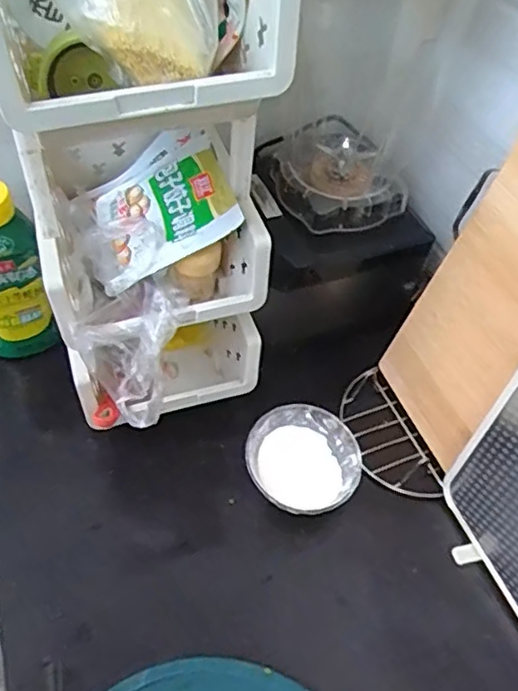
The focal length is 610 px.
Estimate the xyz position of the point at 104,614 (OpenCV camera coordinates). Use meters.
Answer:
(-0.149, 0.258, 0.603)

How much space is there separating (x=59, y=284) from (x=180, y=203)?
15.5 centimetres

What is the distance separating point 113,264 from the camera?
594 millimetres

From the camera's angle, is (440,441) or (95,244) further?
(440,441)

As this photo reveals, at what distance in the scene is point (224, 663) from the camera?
581 millimetres

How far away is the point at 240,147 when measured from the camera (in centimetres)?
51.9

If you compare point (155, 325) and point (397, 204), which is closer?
point (155, 325)

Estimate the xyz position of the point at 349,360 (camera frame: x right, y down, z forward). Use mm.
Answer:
(118, 18, 805)

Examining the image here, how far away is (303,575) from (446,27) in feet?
1.807

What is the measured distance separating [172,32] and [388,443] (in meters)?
0.524

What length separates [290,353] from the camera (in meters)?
0.783

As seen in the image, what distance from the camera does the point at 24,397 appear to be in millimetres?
757

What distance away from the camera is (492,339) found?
0.629 meters

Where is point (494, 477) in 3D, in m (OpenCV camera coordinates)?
(0.227, 0.126, 0.610)

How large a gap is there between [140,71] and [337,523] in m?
0.499

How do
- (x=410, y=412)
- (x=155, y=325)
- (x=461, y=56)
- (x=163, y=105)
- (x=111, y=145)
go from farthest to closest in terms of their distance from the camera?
(x=410, y=412), (x=111, y=145), (x=461, y=56), (x=155, y=325), (x=163, y=105)

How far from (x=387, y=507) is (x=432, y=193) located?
38.8 cm

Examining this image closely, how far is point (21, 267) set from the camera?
65.5 centimetres

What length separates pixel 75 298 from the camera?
55.1 cm

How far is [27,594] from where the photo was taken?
60.3 cm

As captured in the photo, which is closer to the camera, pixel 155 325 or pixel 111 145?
pixel 155 325

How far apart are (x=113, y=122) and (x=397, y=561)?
51.7 centimetres

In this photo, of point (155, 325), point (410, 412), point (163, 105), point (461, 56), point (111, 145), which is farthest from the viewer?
point (410, 412)
